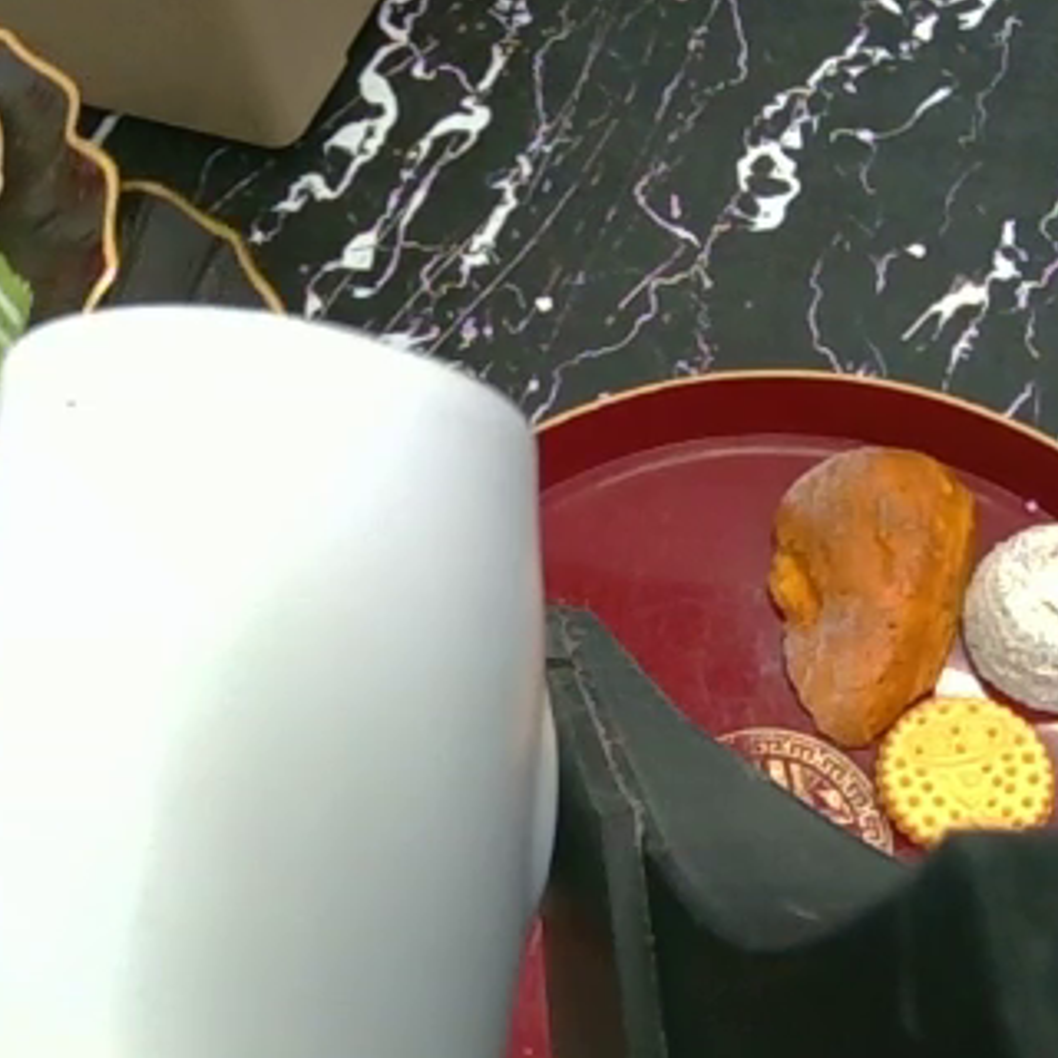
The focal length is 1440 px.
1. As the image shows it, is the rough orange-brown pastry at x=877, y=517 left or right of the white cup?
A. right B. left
A. right
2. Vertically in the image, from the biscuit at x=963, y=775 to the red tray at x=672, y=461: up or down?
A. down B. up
B. up
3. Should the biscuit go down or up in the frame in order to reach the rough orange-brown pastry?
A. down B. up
B. up
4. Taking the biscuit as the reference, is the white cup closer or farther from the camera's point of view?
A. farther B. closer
B. closer
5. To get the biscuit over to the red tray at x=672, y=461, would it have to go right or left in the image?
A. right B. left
B. left
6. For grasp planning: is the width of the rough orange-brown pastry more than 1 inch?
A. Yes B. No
A. Yes
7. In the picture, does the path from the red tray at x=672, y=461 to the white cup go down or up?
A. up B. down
B. down
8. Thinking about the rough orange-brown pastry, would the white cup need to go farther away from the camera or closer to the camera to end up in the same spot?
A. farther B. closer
A. farther
